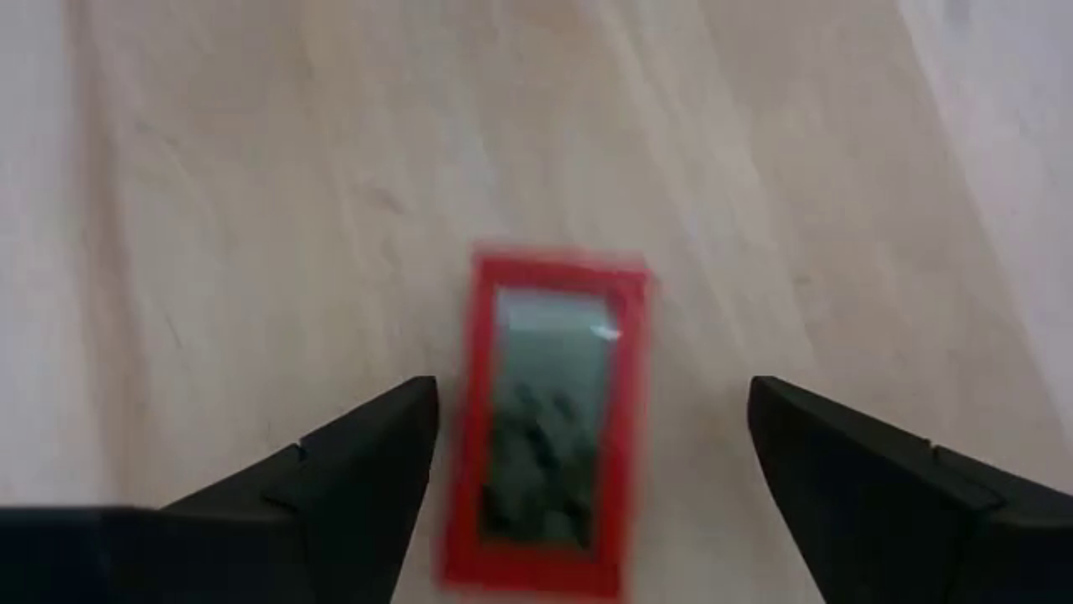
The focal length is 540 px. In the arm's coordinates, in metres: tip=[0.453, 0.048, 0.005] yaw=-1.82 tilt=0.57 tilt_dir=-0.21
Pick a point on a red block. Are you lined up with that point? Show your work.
Red block: at (545, 418)
Going straight down, the gripper lands at: (589, 396)
Offset right in the picture ≈ -0.008 m
Offset up in the picture ≈ -0.004 m
Picture right, in the arm's axes = (cos(yaw), sin(yaw)) = (cos(-1.82), sin(-1.82)) = (-0.247, -0.969)
Picture up, in the arm's axes = (-sin(yaw), cos(yaw)) = (0.969, -0.247)
Move = offset right × picture right + offset up × picture up = -0.008 × (-0.247, -0.969) + (-0.004) × (0.969, -0.247) = (-0.002, 0.009) m
New position = tip + move = (0.453, 0.048) + (-0.002, 0.009) = (0.451, 0.057) m
Length of the move = √((-0.002)² + 0.009²) = 0.009 m
Lined up (within 0.02 m)? 0.009 < 0.02, so yes
